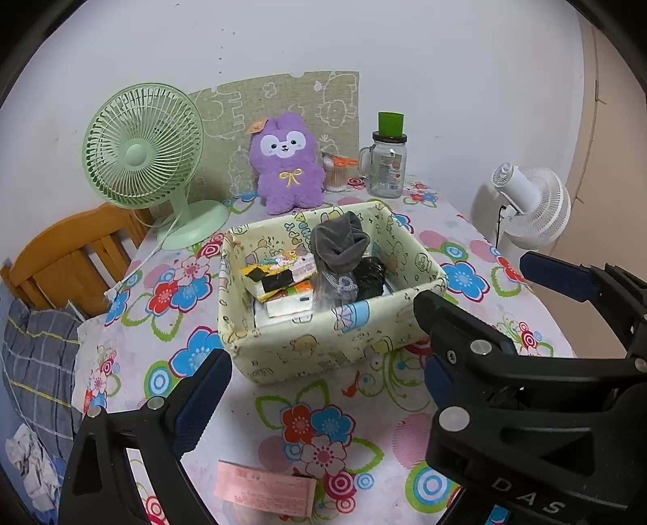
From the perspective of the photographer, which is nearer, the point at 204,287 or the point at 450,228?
the point at 204,287

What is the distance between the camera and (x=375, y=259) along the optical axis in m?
0.303

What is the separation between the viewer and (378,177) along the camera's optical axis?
1.576ft

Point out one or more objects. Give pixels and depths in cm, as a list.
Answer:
- pink packet (265, 490): 15.4 cm

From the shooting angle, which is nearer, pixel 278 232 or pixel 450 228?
pixel 278 232

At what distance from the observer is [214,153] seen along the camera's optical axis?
1.576 ft

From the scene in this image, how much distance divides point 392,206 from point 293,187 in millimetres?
204

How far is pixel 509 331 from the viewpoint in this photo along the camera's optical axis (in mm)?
260

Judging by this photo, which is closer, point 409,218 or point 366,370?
point 366,370

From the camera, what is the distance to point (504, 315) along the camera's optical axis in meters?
0.279

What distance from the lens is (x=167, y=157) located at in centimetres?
28.3

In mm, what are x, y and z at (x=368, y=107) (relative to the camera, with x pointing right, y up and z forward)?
(100, 417, 480)

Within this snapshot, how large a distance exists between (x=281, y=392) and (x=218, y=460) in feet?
0.331

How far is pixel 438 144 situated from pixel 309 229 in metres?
0.545

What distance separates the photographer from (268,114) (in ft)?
1.469

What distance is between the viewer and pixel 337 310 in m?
0.180

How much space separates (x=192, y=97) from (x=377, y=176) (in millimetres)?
452

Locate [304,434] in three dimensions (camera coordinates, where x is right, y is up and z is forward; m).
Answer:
(-0.020, -0.144, 0.202)
